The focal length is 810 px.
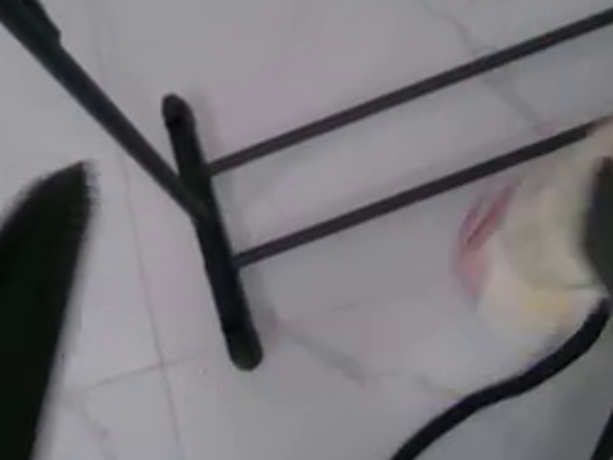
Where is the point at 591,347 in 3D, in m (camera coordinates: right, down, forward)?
(0.321, 0.133, 0.928)

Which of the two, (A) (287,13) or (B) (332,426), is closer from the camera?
(B) (332,426)

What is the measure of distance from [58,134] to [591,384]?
768 millimetres

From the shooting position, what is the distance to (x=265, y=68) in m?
1.125

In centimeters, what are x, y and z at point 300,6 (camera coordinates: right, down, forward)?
(-1.0, -31.8, 114.5)

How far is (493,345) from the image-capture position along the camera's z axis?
95.1 cm

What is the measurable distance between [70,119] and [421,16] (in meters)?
0.513

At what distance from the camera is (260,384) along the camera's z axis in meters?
0.976

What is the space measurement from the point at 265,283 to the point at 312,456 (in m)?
0.218

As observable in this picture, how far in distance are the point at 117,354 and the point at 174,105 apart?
13.54 inches

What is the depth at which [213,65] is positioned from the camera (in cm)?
113.7

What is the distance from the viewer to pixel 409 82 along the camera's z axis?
3.569ft

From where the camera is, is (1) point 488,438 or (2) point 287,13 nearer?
(1) point 488,438

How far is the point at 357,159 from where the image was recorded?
1064 mm

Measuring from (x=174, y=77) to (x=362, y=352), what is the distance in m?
0.472

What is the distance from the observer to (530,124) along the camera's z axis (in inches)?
41.39

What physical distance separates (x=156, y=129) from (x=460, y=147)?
414 mm

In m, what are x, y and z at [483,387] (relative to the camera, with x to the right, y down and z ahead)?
(0.201, 0.180, 0.939)

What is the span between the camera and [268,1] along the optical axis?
1155mm

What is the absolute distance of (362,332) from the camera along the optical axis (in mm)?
984

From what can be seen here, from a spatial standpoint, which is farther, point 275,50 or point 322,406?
point 275,50
